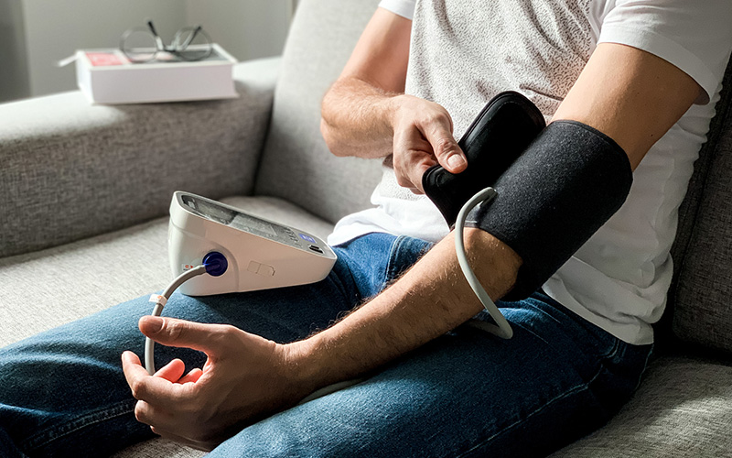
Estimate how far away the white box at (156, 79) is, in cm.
139.7
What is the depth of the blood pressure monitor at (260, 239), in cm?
86.0
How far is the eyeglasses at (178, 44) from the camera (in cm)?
151.5
